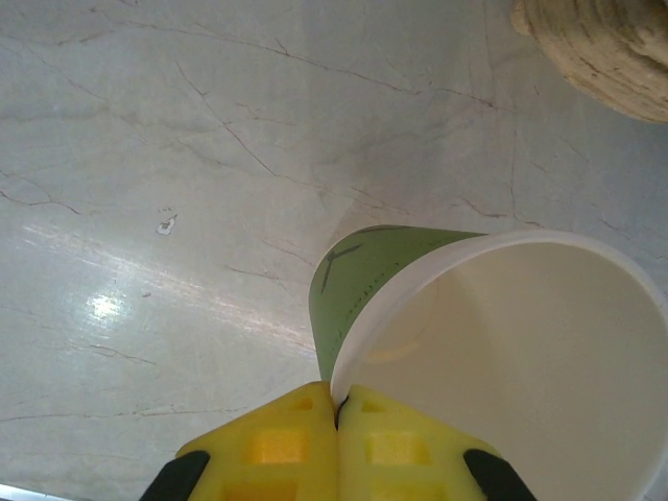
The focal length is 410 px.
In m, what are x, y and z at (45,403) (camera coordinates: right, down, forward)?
(-0.142, 0.076, 0.204)

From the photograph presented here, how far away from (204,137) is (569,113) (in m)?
0.17

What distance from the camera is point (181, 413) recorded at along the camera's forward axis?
0.709 feet

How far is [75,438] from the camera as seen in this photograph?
21.2 centimetres

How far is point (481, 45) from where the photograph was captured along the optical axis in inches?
7.18

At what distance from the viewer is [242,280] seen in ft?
0.65

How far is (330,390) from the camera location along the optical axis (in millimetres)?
85

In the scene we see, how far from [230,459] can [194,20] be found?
167 millimetres

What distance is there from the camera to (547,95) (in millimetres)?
193

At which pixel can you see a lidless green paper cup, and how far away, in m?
[491,344], 0.151 m

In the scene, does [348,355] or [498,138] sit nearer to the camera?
[348,355]

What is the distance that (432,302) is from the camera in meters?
0.18

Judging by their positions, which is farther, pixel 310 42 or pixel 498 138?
pixel 498 138

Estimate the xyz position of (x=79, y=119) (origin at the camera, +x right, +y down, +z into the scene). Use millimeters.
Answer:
(-104, -55, 169)

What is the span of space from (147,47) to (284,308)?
5.10 inches

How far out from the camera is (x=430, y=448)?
0.212ft

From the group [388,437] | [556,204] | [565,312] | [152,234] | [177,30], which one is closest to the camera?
[388,437]

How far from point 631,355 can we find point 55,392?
9.52 inches
